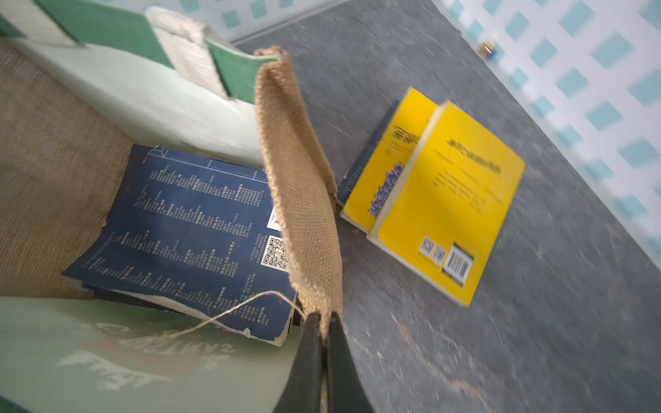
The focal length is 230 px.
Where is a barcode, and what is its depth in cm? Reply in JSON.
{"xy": [458, 265], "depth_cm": 29.3}
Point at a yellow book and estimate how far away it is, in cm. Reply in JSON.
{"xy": [441, 217], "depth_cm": 30.1}
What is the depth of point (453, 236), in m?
0.298
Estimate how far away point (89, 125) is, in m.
0.226
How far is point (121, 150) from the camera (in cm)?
25.7
